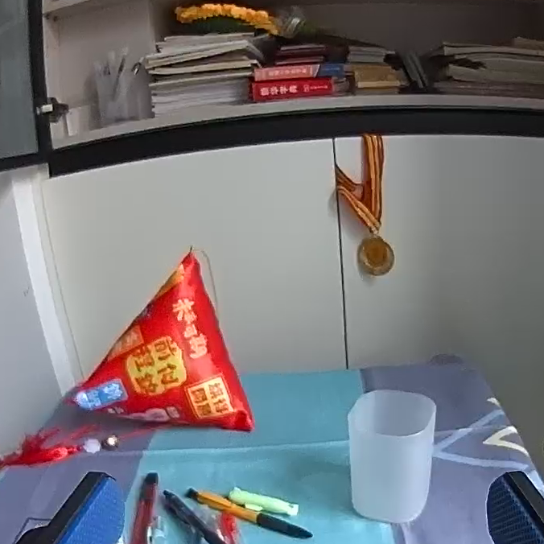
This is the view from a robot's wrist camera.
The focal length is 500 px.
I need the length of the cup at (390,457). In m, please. 0.114 meters
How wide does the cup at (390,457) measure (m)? 0.067 meters
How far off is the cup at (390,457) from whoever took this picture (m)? 0.371 meters
